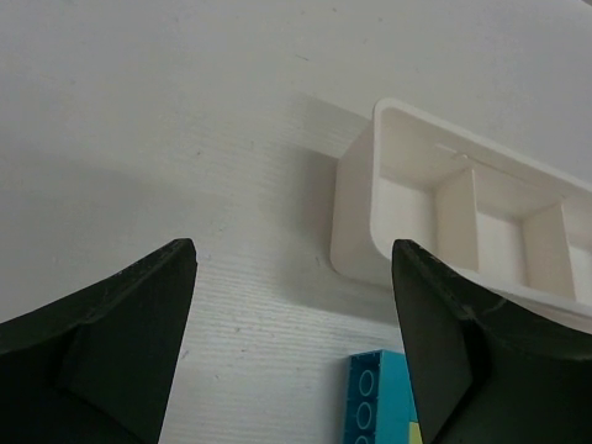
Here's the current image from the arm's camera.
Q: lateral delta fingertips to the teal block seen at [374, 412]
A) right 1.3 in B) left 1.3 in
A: A)
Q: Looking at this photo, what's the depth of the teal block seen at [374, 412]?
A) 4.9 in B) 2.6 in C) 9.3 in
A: C)
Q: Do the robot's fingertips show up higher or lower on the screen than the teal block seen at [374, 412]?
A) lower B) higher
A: B)
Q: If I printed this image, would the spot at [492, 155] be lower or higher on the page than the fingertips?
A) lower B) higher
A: B)
